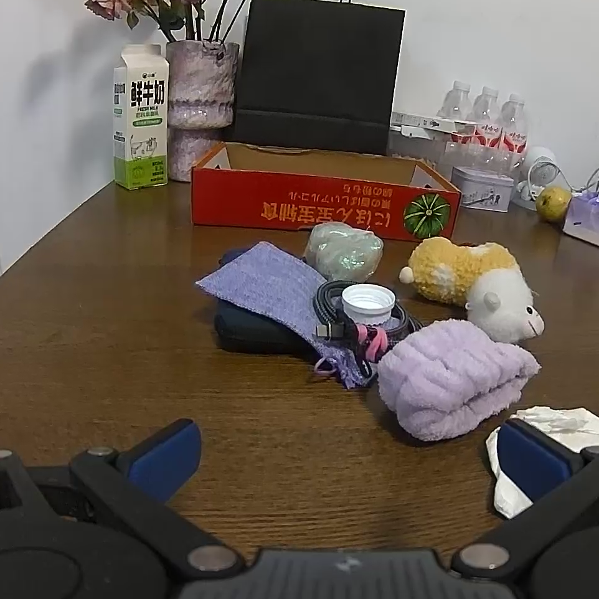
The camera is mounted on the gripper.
in the image, relative to the folded lilac towel near <452, 379>, is the dark pouch left or right? Answer: left
To place the plush sheep at the open red cardboard box near <325, 197>, which direction across the image would it travel, left or right? Answer: left
Which horizontal direction in the frame leads the black paper bag near <318, 80> to the milk carton near <141, 124>? Answer: left
So to get the black paper bag near <318, 80> to the plush sheep, are we moving it closer to the camera or farther from the camera? Answer: closer
